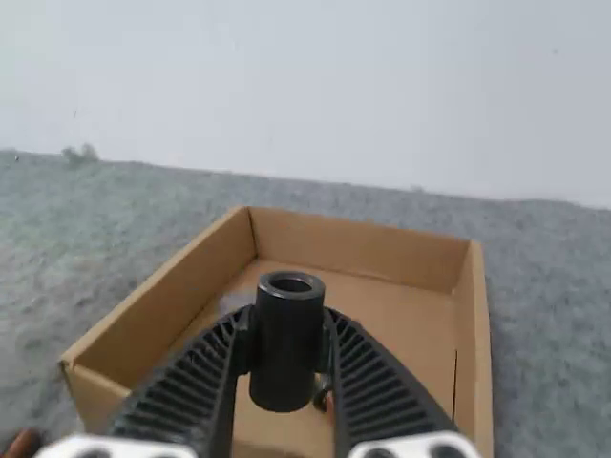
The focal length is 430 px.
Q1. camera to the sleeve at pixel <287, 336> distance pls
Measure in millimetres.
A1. 110 millimetres

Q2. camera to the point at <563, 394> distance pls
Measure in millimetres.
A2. 196 millimetres

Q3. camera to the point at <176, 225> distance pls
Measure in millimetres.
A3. 337 millimetres

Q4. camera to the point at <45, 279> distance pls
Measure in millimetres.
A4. 276 millimetres

